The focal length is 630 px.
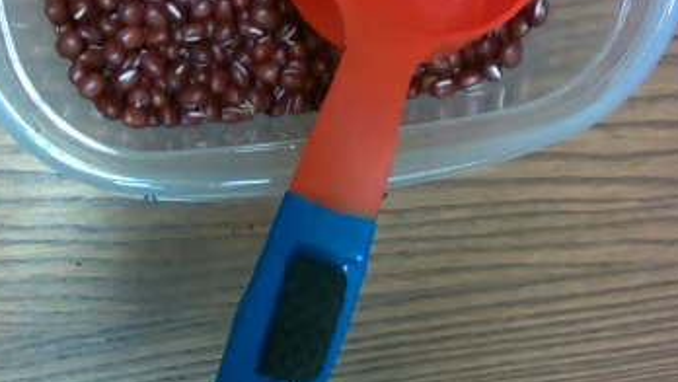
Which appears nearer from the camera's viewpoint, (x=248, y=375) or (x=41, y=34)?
(x=248, y=375)

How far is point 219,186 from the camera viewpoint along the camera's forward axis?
13.8 cm

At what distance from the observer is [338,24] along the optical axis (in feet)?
0.482

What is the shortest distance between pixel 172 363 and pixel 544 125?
0.474 ft

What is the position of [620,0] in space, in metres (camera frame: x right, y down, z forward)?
(0.092, -0.063, 0.232)

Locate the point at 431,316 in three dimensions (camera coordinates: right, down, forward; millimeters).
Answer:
(33, 46, 236)

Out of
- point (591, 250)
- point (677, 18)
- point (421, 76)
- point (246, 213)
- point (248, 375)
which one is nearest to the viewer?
point (248, 375)

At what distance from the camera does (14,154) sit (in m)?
0.195

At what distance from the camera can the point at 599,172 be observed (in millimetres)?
241

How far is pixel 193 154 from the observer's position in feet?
0.462

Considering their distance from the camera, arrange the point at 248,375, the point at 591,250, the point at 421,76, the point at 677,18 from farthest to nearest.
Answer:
the point at 591,250 → the point at 421,76 → the point at 677,18 → the point at 248,375

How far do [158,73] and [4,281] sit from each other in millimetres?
95

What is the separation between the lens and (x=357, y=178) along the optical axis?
13.8 cm

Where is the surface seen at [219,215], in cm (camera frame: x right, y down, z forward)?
(-4.1, 0.8, 21.3)

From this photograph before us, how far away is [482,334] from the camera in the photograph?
0.241 meters

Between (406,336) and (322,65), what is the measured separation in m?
0.106

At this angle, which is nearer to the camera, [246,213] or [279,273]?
[279,273]

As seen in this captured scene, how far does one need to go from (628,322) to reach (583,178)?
0.061 metres

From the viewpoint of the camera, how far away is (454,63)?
18.6 cm

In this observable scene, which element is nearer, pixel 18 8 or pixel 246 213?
pixel 18 8

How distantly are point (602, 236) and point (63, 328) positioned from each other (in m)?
0.197

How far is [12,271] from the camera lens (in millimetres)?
199

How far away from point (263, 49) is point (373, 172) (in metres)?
0.058
